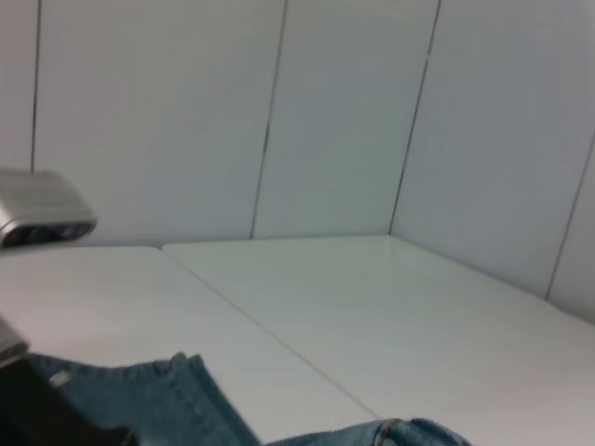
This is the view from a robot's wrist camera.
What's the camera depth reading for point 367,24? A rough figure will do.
107 centimeters

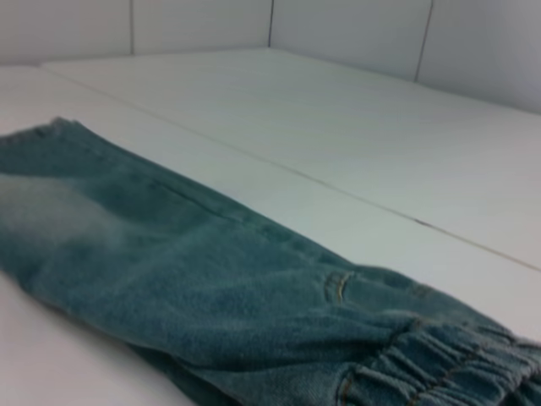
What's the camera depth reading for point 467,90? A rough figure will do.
99 centimeters

